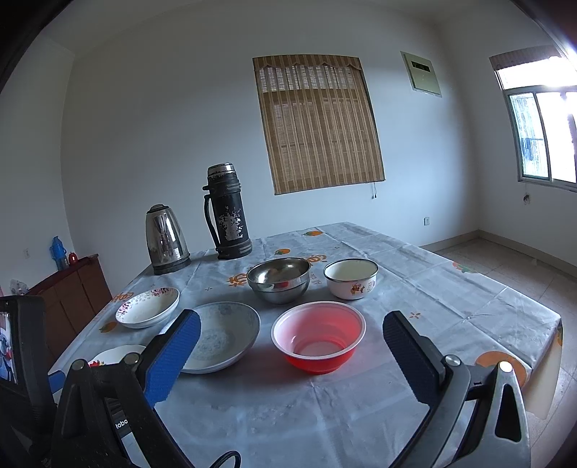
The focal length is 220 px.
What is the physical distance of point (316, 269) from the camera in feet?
1.865

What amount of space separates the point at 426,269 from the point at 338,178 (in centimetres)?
184.3

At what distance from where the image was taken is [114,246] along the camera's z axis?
187.2 cm

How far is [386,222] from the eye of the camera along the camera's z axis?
2.291m

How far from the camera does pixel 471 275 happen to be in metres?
0.364

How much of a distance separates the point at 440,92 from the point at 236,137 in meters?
2.858

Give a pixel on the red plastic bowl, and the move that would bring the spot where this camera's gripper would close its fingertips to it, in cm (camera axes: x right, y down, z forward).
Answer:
(318, 336), offset (4.0, 9.4, 17.5)

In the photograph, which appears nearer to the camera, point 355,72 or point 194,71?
point 194,71

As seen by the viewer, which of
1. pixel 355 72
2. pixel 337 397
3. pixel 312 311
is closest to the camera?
pixel 337 397

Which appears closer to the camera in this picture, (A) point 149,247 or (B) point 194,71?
(A) point 149,247

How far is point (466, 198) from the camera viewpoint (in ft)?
7.893

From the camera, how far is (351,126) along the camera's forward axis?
1.996m

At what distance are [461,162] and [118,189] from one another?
4303 mm

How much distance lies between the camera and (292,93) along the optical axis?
1836 mm

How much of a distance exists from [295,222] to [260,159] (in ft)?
2.256

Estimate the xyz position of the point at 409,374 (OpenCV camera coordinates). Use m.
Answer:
(0.052, 0.056, 0.075)

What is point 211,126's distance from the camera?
5.843ft

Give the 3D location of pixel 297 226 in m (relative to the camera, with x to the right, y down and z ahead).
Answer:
(0.069, -0.206, 2.152)
